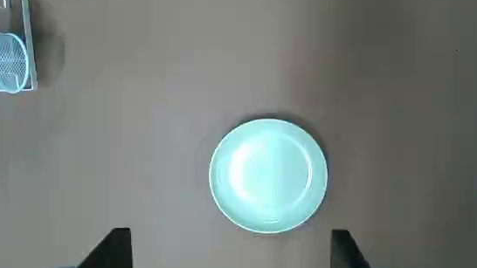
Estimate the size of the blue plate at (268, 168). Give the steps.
Physical span ≈ 20.2 cm
Edges: (209, 175), (327, 175)
Span in pixels = 327 - 209 = 118 px
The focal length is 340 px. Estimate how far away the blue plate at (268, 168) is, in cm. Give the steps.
Depth = focal length · physical span / span in pixels = 340 · 20.2 / 118 = 58.2 cm
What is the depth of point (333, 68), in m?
0.579
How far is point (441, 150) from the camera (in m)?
0.583
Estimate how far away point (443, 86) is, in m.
0.574
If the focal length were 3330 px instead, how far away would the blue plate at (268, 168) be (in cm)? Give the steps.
Depth = focal length · physical span / span in pixels = 3330 · 20.2 / 118 = 570.1 cm
